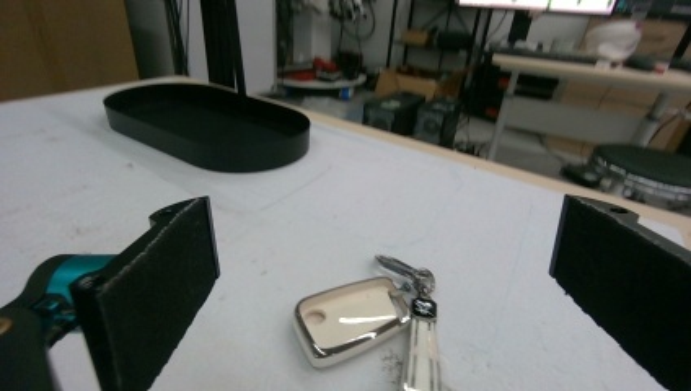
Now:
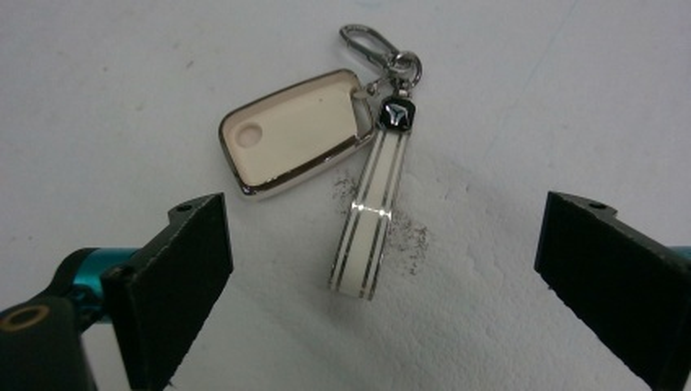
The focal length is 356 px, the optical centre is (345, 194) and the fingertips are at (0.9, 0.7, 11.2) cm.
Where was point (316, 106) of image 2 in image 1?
[365, 300]
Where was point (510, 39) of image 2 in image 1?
[487, 269]
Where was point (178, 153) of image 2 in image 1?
[251, 332]
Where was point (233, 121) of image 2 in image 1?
[306, 304]
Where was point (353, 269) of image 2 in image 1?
out of view
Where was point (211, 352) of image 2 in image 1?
out of view
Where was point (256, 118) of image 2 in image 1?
[321, 305]
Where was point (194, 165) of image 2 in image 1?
[264, 341]
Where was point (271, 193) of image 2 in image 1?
[335, 359]
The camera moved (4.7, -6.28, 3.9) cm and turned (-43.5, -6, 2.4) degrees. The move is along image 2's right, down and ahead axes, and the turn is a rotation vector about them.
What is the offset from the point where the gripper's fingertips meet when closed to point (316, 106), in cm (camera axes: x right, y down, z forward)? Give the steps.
Match in image 1: (365, 300)
Lens distortion: small
With the camera's turn undone = (365, 300) rotated by (43.5, 6, -2.4) degrees = (406, 11)
Shift in y = 11 - 106 = -95 px
Pixels from centre = 11 - 194 = -183 px
Depth = (focal length × move down - pixels from centre × move ahead) / shift = (356 × (-6.28) - (-183) × 3.9) / (-95) = (-2235.68 - (-713.7)) / (-95) = -1521.98 / (-95) = 16.0 cm
Right of the camera = (x - centre x) × depth / focal length = (316 - 345) × 16.0 / 356 = -1.3 cm
Down from the camera = (y - centre y) × depth / focal length = (106 - 194) × 16.0 / 356 = -4.0 cm
Offset = (right, down, depth) - fingertips = (-1.3, -4.0, 16.0) - (0.9, 0.7, 11.2) = (-2.2, -4.7, 4.8) cm
If I closed now, would that point be between the fingertips? no
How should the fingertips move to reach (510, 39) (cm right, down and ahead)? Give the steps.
Match in image 1: (487, 269)
Lens distortion: small
With the camera's turn undone = (487, 269) rotated by (43.5, 6, -2.4) degrees = (558, -39)
Shift in y = -39 - 39 = -78 px
Pixels from centre = -39 - 194 = -233 px
Depth = (focal length × move down - pixels from centre × move ahead) / shift = (356 × (-6.28) - (-233) × 3.9) / (-78) = (-2235.68 - (-908.7)) / (-78) = -1326.98 / (-78) = 17.0 cm
Right of the camera = (x - centre x) × depth / focal length = (510 - 345) × 17.0 / 356 = 7.9 cm
Down from the camera = (y - centre y) × depth / focal length = (39 - 194) × 17.0 / 356 = -7.4 cm
Offset = (right, down, depth) - fingertips = (7.9, -7.4, 17.0) - (0.9, 0.7, 11.2) = (7.0, -8.1, 5.8) cm
If I closed now, would that point be between the fingertips? no
